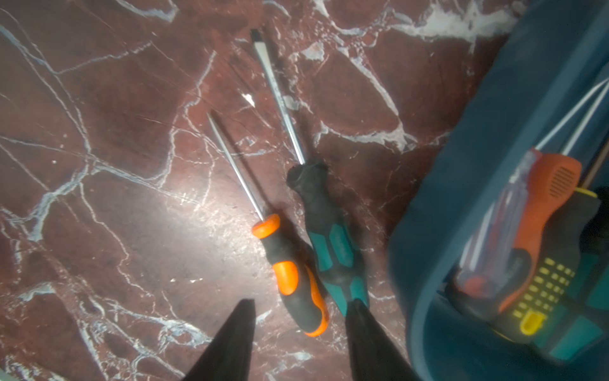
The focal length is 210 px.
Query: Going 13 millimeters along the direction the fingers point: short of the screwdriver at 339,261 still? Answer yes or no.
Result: yes
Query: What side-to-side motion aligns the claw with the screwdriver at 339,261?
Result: Roughly 22 millimeters to the right.
